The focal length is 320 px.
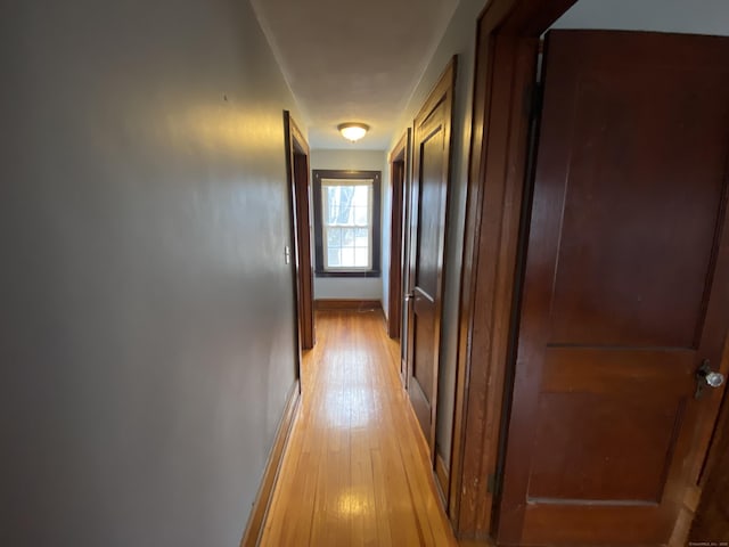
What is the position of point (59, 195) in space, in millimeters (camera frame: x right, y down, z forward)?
(-455, -116, 480)

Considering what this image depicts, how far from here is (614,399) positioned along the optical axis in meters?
1.29

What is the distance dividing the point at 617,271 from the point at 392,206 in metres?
2.62

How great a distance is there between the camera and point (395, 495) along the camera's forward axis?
66.4 inches

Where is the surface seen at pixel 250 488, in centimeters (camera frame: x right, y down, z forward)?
(-49, 92, 138)

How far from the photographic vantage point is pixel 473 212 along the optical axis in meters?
1.24

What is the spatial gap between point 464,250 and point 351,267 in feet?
11.7

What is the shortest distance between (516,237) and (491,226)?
107mm

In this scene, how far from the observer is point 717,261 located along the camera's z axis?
1167mm

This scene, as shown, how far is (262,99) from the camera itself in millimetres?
1623

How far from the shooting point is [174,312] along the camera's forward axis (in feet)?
2.61

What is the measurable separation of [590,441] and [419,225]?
4.66 feet

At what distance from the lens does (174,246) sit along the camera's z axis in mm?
798

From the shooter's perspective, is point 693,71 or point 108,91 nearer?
point 108,91

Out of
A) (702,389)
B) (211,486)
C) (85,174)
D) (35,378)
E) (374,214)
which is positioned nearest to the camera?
(35,378)

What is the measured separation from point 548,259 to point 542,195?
0.23 meters

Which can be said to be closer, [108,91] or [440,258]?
[108,91]

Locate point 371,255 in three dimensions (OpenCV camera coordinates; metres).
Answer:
(0.11, -0.26, 4.82)

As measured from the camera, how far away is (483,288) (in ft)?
4.08

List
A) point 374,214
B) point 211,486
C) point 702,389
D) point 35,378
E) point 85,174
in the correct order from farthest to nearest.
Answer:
point 374,214 → point 702,389 → point 211,486 → point 85,174 → point 35,378

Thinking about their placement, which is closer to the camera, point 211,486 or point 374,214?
point 211,486

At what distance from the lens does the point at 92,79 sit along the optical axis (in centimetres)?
54

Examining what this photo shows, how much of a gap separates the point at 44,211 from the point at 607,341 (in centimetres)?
165
